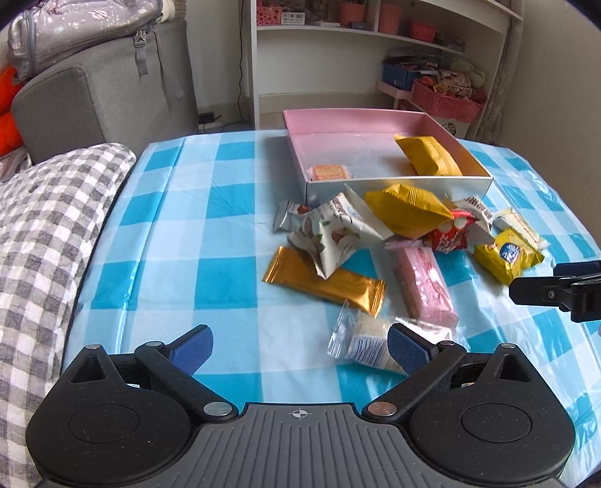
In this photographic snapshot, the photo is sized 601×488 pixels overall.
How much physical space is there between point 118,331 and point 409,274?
0.26 meters

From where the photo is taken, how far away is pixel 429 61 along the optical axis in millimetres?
918

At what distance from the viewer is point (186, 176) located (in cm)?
33.4

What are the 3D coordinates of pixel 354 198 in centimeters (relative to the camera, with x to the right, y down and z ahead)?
(4.9, -5.7, 25.2)

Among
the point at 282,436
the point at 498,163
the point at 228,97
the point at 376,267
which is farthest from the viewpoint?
the point at 228,97

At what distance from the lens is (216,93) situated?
102.2cm

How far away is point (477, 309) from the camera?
8.91 inches

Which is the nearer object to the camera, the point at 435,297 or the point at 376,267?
the point at 435,297

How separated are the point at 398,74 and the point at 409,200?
1169 mm

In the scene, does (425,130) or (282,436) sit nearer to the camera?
(282,436)

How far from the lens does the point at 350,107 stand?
4.079ft

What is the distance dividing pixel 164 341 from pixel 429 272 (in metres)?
0.23

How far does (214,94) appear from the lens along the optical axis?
1.02 metres

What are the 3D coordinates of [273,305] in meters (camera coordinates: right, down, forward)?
(-0.023, 0.038, 0.231)

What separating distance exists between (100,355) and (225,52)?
1.22m

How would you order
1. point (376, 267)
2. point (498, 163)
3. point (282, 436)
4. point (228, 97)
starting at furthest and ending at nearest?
point (228, 97) > point (498, 163) > point (376, 267) > point (282, 436)

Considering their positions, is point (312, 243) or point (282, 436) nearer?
point (282, 436)

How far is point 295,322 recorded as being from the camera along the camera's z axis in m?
0.22

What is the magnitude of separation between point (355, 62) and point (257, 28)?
1.750 ft

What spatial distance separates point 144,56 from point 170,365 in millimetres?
595

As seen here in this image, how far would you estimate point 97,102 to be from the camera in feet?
0.94

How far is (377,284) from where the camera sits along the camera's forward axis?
244 millimetres

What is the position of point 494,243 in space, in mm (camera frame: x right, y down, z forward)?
(210, -18, 252)
